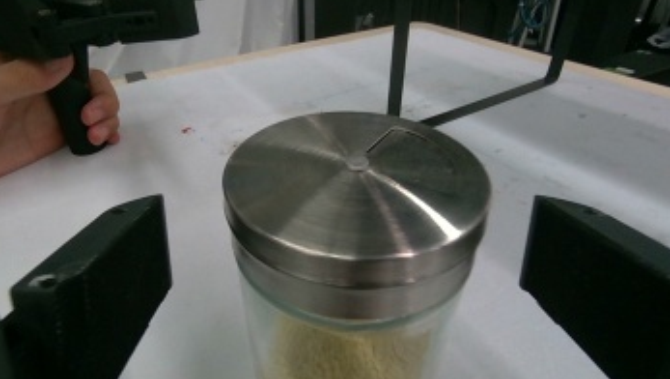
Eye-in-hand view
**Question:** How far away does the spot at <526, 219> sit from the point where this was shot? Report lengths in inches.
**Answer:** approximately 9.0in

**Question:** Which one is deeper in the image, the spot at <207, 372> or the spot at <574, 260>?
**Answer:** the spot at <207, 372>

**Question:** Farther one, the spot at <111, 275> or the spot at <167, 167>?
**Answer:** the spot at <167, 167>

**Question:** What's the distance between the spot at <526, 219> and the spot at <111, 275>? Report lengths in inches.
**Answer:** approximately 8.3in

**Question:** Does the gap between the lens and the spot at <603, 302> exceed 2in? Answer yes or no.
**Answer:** yes

